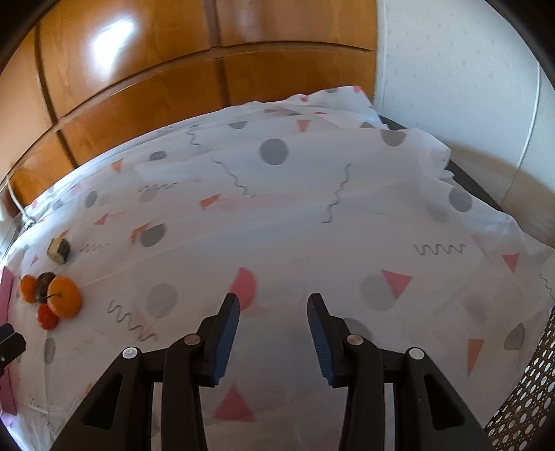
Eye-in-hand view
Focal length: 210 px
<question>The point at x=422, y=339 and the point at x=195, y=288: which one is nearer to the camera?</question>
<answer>point at x=422, y=339</answer>
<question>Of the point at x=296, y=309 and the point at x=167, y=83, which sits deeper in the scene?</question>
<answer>point at x=167, y=83</answer>
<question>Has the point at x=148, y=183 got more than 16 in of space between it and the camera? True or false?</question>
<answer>false</answer>
